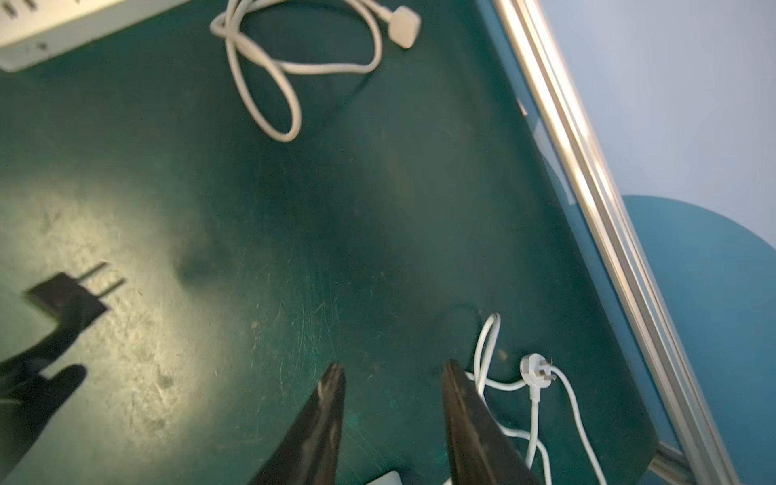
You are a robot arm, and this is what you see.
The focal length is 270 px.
- offset fingertips→the long white power strip seen at (x=87, y=22), gripper frame, all three axes
Tell me briefly.
- It needs 27.3 centimeters left, 13.3 centimeters up and 22.9 centimeters forward.
- The gripper needs to line up with the plug seen at (x=405, y=19); what side-to-side move does that take? Tell me briefly.
- I'd say 1.7 centimeters right.
- How far does the hand have to reach forward to get level with the plug seen at (x=405, y=19)? Tell me briefly.
- Still 33.1 centimeters.
- In the wrist image, what vertical offset does the plug seen at (x=405, y=19) have from the end effector's pointing axis? Tell me briefly.
- Shift 15.2 centimeters up to line up.
